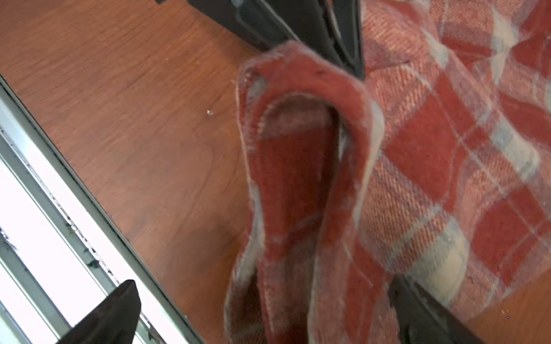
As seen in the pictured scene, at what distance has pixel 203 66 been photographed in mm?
188

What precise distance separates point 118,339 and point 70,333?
1.7cm

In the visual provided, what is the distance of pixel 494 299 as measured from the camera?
0.213 meters

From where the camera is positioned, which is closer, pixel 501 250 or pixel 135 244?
pixel 135 244

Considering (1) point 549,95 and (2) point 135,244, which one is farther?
(1) point 549,95

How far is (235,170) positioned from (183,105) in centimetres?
5.5

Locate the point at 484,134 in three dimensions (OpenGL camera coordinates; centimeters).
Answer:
(15.1, 2.6, -19.7)

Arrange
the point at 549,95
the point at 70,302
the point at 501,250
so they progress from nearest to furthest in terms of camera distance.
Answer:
the point at 70,302
the point at 501,250
the point at 549,95

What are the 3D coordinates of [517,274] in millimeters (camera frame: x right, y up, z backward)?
(183, -71, -215)

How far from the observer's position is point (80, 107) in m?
0.170

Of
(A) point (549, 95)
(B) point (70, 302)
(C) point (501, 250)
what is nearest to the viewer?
(B) point (70, 302)

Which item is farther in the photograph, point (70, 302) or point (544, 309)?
point (544, 309)

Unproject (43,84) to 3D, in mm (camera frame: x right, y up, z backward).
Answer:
(-147, 52, -167)

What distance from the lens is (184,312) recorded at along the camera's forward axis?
0.562 ft

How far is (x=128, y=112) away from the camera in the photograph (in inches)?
6.89

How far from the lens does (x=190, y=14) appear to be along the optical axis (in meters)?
0.189

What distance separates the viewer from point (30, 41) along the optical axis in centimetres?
16.7

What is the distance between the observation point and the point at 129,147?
17.3 cm

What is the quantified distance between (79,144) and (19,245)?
6.0cm

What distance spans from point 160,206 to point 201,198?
0.025 metres

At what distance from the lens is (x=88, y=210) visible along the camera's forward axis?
16.6 centimetres

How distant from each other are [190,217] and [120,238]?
0.042 metres

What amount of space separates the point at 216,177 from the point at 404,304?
12.5 centimetres
